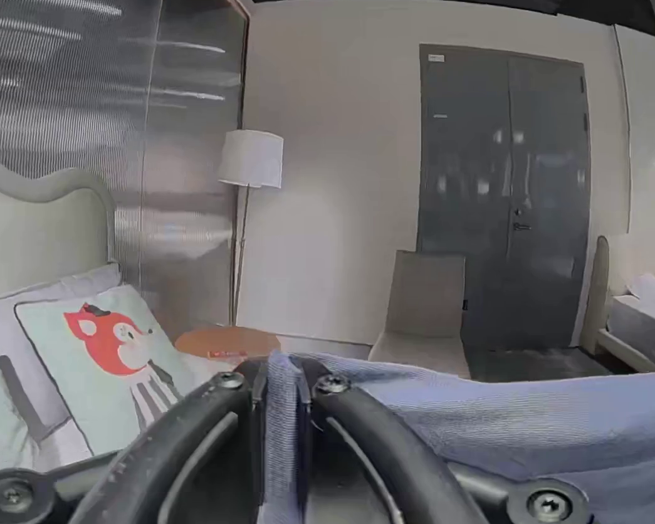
Q1. What is the range offset of the surface at (244, 209) behind the surface at (42, 434) in feet? No need to be exact.
A1. The extra depth of the surface at (244, 209) over the surface at (42, 434) is 7 feet.

